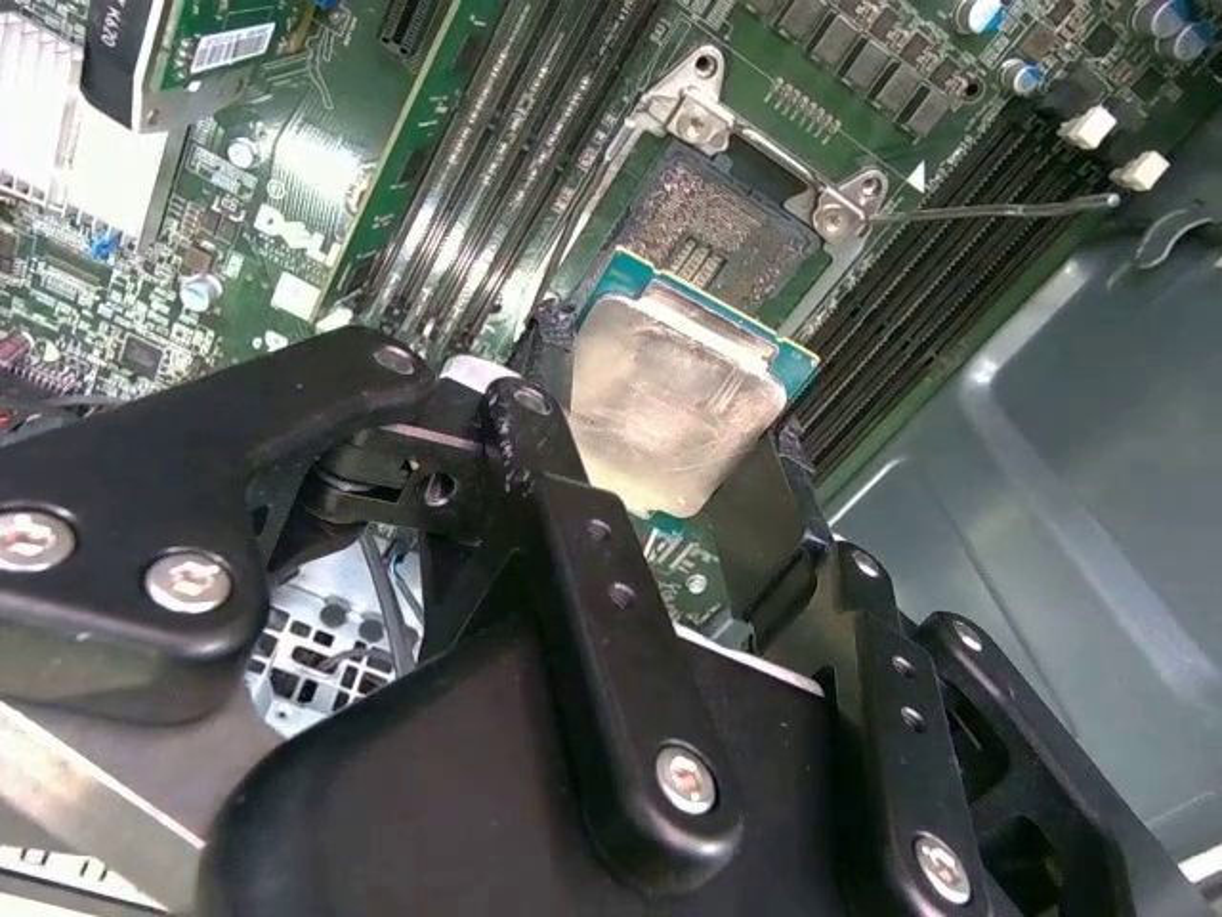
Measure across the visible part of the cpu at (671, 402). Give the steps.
Physical size ≈ 4.1 cm
Edge pixels: (573, 345), (749, 447)
Size in pixels = √((749 - 573)² + (447 - 345)²) = 203 px
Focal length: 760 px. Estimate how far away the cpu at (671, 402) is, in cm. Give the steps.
Distance = focal length × physical size / size in pixels = 760 × 4.1 / 203 = 15.3 cm
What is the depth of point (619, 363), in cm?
14.2
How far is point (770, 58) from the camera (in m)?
0.189
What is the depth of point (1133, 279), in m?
0.202
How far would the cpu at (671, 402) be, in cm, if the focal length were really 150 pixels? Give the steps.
Distance = focal length × physical size / size in pixels = 150 × 4.1 / 203 = 3.0 cm
